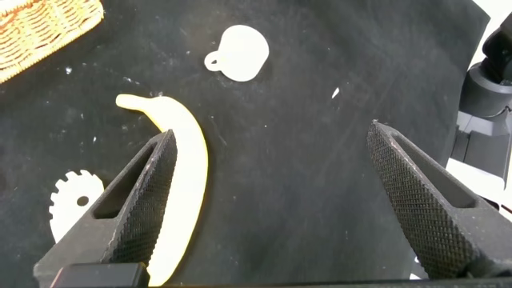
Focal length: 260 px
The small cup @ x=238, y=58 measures 5.3 cm across.
